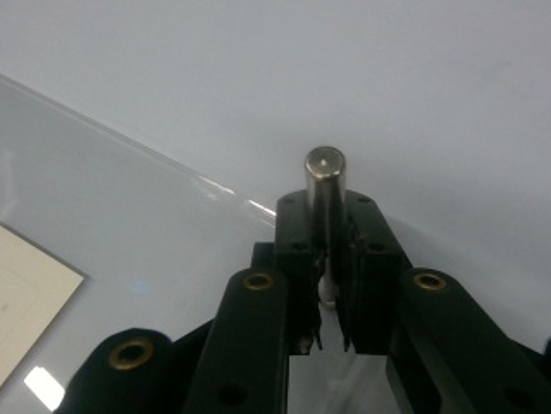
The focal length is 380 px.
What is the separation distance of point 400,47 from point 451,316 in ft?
0.465

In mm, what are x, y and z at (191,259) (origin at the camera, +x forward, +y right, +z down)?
(133, -29, 18)

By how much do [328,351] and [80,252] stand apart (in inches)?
4.00

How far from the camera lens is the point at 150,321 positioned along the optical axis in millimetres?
124

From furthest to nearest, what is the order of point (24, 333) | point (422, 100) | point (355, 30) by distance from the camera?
point (355, 30) > point (422, 100) > point (24, 333)

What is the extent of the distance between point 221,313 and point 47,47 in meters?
0.223

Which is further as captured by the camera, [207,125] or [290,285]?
[207,125]

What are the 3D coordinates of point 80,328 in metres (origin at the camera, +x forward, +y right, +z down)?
(0.127, -0.066, 0.041)

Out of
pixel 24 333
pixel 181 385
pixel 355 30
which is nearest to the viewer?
pixel 181 385

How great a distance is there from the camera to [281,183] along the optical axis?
14.2 cm

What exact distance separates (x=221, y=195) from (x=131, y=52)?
0.110 meters

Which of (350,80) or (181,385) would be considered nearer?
(181,385)

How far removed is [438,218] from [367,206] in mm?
44

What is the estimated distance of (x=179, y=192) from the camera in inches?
5.83

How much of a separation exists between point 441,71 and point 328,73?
48 mm

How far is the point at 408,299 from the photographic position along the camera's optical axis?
2.63 inches

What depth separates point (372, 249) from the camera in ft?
0.254

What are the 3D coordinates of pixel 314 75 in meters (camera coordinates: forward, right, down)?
(0.168, 0.018, -0.059)

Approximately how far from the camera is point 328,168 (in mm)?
80

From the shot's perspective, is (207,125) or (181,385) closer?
(181,385)

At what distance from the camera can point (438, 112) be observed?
5.73 inches

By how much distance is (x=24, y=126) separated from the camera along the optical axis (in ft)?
0.604

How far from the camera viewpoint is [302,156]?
14.7 cm
